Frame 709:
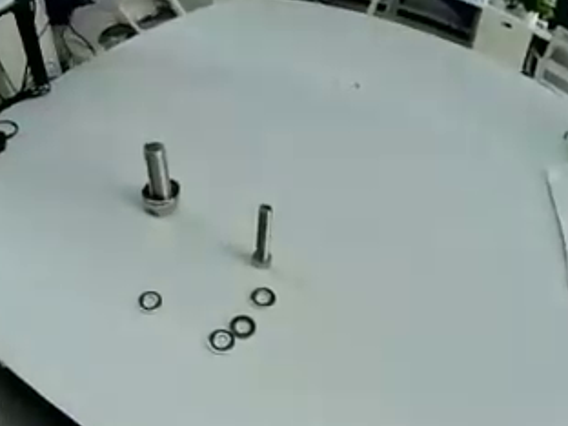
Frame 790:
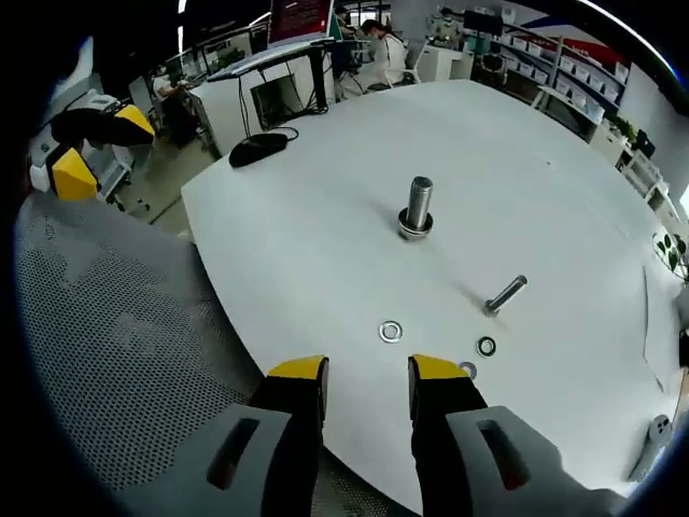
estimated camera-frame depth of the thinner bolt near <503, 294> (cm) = 15.2
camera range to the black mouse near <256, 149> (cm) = 32.5
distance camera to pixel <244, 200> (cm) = 27.9
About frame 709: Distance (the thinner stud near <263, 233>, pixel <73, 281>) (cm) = 16.0
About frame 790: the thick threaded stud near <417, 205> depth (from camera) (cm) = 19.2
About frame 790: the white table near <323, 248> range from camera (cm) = 22.6
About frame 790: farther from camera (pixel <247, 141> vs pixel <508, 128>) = pixel <508, 128>
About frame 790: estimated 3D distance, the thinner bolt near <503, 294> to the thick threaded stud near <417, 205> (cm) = 10.7
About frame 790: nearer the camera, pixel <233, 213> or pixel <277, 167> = pixel <233, 213>
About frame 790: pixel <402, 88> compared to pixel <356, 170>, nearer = pixel <356, 170>
